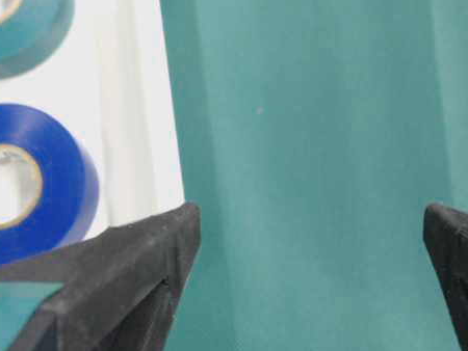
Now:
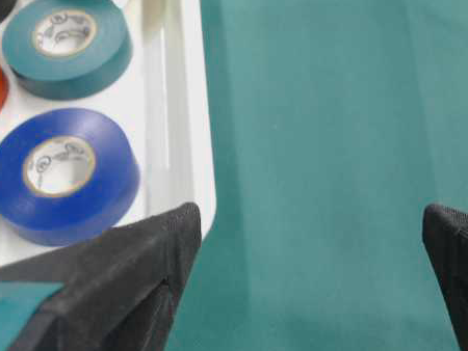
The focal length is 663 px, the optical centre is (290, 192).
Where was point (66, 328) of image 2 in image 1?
on the gripper
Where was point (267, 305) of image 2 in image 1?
[256, 346]
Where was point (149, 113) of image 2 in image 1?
[103, 95]
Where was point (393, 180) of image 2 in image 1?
[401, 182]
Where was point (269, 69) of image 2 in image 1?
[248, 25]
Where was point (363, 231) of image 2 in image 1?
[365, 250]
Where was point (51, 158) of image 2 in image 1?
out of view
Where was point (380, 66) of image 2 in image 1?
[386, 20]
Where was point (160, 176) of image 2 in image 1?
[123, 182]
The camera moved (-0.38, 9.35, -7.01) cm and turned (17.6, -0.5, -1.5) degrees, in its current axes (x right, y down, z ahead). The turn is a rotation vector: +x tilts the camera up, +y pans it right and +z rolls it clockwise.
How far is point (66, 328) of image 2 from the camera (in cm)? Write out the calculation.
Same point in image 1: it moves with the camera, so can't triangulate
Depth ≈ 9.7 cm
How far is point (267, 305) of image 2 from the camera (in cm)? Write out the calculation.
Same point in image 1: (256, 346)
Lens distortion: small
Without the rotation = (256, 346) rotated by (-17.6, 0.5, 1.5) degrees = (250, 584)
Parallax in y = 584 - 305 = 279 px
Pixels from centre = 584 - 192 = 392 px
Depth = (focal length × move down - pixels from centre × move ahead) / parallax = (663 × 9.35 - 392 × (-7.01)) / 279 = (6199.05 - (-2747.92)) / 279 = 8946.97 / 279 = 32.1 cm
